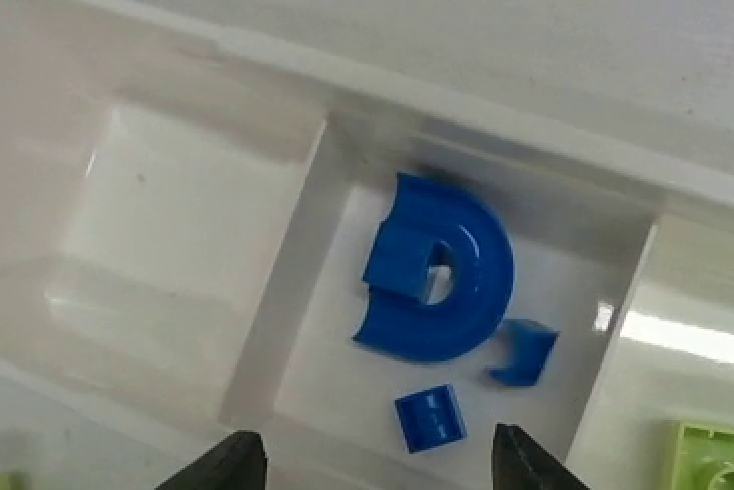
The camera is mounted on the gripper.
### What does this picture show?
A wrist or gripper camera looks down at a white divided tray with several blue plastic pieces in its middle section, a green piece at the lower right, and two dark gripper tips at the bottom edge.

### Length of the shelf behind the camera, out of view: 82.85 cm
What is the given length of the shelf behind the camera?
The shelf's length is given as 82.85 cm.

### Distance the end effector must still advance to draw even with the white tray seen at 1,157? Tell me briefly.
10.6 centimetres from the fingertips.

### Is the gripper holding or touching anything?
No, the gripper doesn't appear to be holding or touching anything.

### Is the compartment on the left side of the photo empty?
Yes, it looks empty.

